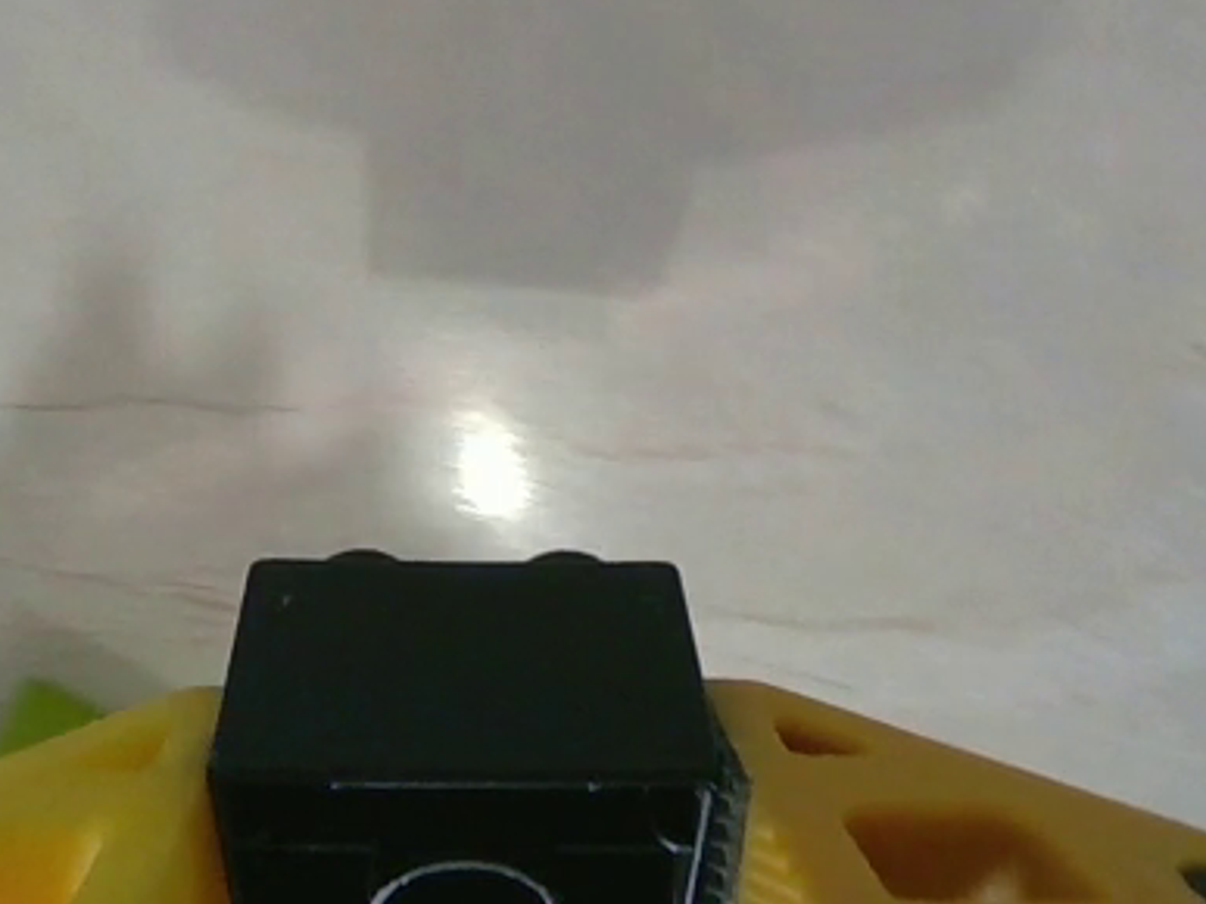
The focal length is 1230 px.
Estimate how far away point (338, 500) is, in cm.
15.0
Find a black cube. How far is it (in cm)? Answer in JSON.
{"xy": [469, 768], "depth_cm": 7.3}
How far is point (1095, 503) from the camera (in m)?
0.141
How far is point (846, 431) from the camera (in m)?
0.140
